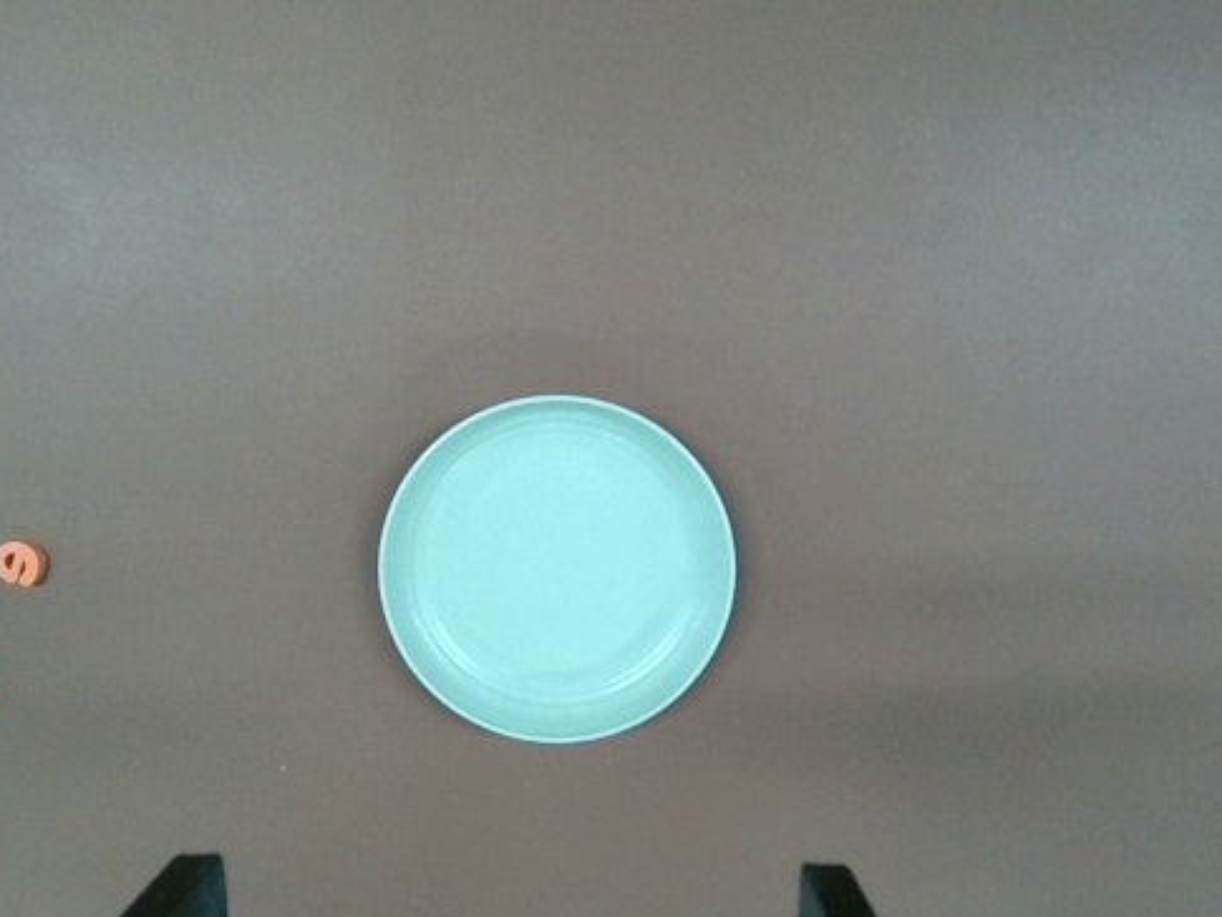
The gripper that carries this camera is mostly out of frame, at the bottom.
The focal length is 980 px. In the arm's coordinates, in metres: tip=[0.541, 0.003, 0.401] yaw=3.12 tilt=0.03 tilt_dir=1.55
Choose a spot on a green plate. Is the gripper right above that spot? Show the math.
Green plate: at (560, 550)
Spot straight below the gripper: (560, 528)
Error right in the image ≈ 0.000 m
Error up in the image ≈ -0.013 m
Image right, in the arm's axes = (cos(yaw), sin(yaw)) = (cos(3.12), sin(3.12)) = (-1.000, 0.022)
Image up, in the arm's axes = (-sin(yaw), cos(yaw)) = (-0.022, -1.000)
Move = error right × image right + error up × image up = 0.000 × (-1.000, 0.022) + (-0.013) × (-0.022, -1.000) = (0.000, 0.013) m
New position = tip + move = (0.541, 0.003) + (0.000, 0.013) = (0.541, 0.016) m
Distance to move = √(0.000² + 0.013²) = 0.013 m
Lined up (within 0.02 m)? 0.013 < 0.02, so yes
